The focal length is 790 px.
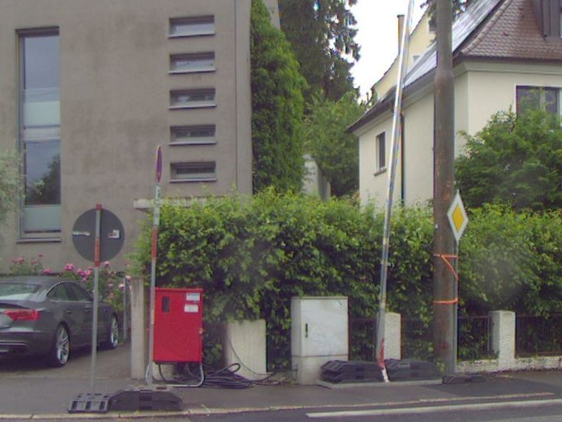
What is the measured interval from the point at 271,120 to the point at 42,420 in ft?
47.8

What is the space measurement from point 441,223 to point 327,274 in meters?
2.08

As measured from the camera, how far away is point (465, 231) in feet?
44.3

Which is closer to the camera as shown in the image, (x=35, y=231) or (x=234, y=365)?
(x=234, y=365)

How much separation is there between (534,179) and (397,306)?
713cm

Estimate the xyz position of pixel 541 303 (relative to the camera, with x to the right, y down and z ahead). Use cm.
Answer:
(453, 155, 1385)

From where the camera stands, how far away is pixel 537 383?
11409 mm

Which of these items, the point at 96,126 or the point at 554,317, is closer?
the point at 554,317

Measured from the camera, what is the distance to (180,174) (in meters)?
18.6

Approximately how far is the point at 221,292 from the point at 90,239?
9.45ft

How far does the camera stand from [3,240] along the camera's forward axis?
18954 millimetres

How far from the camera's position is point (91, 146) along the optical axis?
18.9 metres

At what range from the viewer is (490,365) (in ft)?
44.0

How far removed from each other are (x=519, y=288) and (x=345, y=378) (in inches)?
175

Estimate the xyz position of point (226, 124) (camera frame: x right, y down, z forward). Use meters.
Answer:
(-1.28, -1.92, 18.57)

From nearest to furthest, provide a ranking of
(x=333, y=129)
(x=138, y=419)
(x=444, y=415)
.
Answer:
(x=138, y=419) < (x=444, y=415) < (x=333, y=129)

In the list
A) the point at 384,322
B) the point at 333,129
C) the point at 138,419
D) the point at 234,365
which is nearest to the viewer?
the point at 138,419

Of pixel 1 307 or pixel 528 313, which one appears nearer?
pixel 1 307

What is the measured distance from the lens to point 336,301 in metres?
11.6

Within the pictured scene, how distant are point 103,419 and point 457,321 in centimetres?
706

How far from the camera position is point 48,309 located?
11.7 meters

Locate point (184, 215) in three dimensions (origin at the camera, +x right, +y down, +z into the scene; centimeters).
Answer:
(-144, 8, 1172)

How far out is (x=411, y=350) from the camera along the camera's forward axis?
12.7 m
